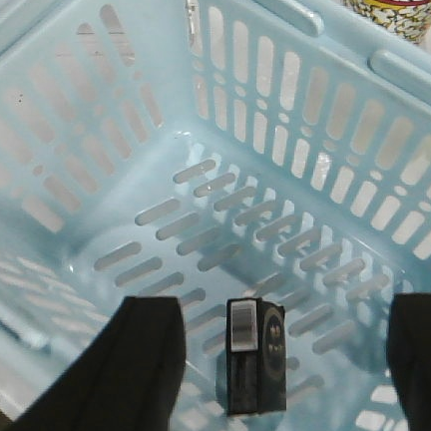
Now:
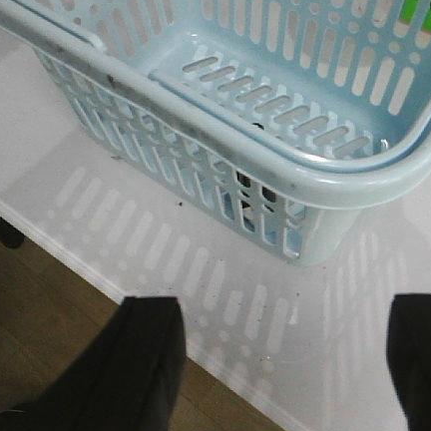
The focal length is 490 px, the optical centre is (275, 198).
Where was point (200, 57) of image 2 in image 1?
[194, 161]
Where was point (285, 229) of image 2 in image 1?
out of view
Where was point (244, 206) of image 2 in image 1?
[239, 412]
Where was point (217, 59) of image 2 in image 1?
[215, 163]
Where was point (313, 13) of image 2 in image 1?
[328, 149]
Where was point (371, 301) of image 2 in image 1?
out of view
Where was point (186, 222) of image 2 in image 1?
hidden
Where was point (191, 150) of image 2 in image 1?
hidden
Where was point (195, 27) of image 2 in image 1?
[188, 124]
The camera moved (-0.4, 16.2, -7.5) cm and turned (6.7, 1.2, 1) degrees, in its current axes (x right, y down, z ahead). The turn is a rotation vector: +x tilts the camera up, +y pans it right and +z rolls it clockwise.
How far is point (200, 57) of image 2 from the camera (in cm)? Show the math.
In image 1: (194, 161)
Lens distortion: small
Corrected for the turn = (194, 161) rotated by (-6.7, -1.2, -1) degrees = (183, 220)
Parallax in y = 220 - 57 = 163 px
Pixels from centre = 220 - 198 = 22 px
Depth = (focal length * move down - pixels from centre * move ahead) / parallax = (490 * 16.2 - 22 * (-7.5)) / 163 = (7938 - (-165)) / 163 = 8103 / 163 = 49.7 cm
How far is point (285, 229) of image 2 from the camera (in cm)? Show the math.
In image 1: out of view, so can't triangulate
Depth ~ 33.4 cm
